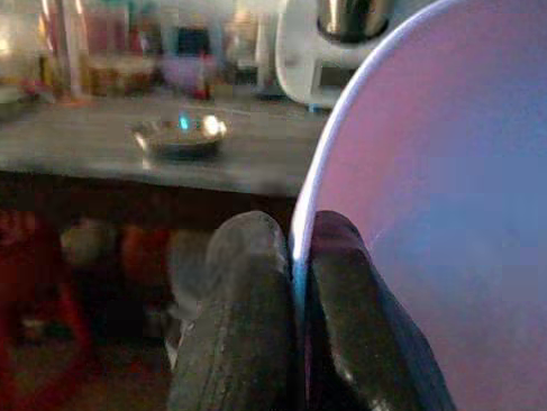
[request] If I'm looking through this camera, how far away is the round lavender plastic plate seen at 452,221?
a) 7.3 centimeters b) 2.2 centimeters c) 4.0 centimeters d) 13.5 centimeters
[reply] d)
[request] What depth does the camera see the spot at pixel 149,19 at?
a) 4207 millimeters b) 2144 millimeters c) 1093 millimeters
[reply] c)
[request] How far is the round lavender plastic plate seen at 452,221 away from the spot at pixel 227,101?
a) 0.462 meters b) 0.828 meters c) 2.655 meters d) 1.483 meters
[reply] b)
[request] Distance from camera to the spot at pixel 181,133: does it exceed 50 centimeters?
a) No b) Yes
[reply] b)
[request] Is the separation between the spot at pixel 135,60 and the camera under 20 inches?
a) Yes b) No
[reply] b)
